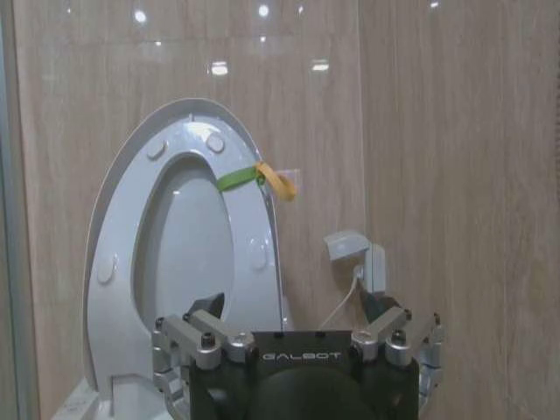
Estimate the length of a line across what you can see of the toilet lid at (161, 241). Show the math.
True size ~ 38.0 cm
Endpoints: (86, 248), (276, 232)
Size in pixels = sqrt((276 - 86)**2 + (248 - 232)**2) = 191 px
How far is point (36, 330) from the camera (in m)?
0.88
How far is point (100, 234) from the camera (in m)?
0.57
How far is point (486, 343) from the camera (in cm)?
42.3
